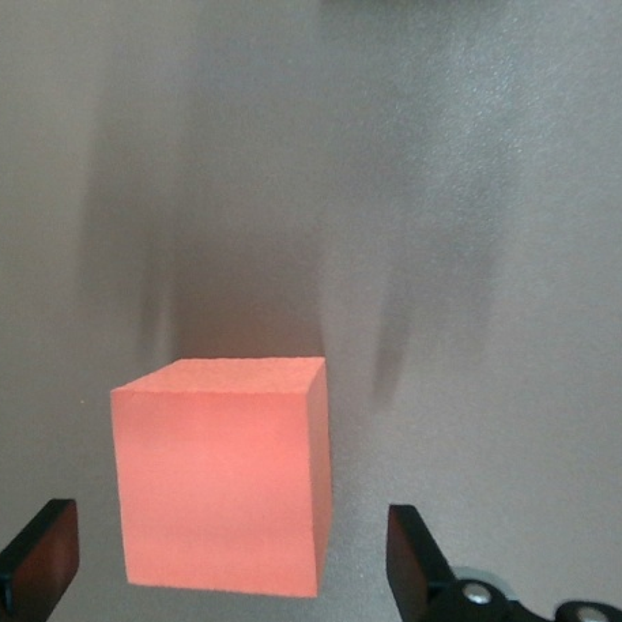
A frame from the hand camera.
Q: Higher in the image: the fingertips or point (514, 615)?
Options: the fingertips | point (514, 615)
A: the fingertips
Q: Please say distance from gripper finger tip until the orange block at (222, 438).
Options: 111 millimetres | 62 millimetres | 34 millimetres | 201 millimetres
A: 34 millimetres
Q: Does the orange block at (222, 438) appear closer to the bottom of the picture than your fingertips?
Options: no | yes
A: no
